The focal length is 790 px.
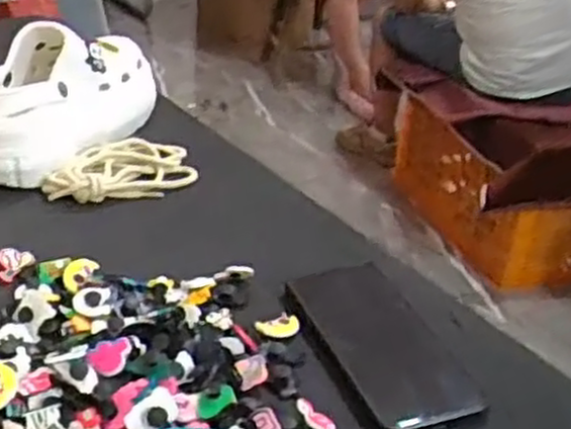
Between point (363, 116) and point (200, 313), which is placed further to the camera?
point (363, 116)

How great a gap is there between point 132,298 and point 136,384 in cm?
8.9

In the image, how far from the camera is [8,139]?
69.0cm

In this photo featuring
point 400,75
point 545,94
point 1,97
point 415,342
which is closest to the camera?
point 415,342

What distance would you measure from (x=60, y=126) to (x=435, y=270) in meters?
1.517

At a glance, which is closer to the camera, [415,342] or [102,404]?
[102,404]

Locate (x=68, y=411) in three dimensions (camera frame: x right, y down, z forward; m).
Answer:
(-0.126, 0.114, 0.454)

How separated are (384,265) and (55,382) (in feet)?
0.857

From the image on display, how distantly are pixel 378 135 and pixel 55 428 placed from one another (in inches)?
89.17

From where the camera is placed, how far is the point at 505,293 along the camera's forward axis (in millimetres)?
1972

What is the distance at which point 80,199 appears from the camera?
688mm

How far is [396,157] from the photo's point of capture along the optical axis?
2551 mm

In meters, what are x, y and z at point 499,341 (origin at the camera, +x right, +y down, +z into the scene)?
(0.144, 0.085, 0.538)

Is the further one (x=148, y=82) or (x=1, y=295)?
(x=148, y=82)

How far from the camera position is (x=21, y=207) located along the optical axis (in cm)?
68.2

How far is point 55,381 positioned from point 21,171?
28.8 cm

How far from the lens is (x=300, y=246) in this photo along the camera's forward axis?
2.123 feet

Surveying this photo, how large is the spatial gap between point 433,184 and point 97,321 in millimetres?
1940

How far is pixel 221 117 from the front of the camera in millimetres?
2641

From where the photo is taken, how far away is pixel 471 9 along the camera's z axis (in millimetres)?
2194

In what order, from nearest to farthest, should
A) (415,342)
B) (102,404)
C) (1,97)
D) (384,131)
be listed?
(102,404) → (415,342) → (1,97) → (384,131)

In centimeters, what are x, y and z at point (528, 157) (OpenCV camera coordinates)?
(53.9, -12.7, 178.0)

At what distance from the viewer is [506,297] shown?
1940 millimetres
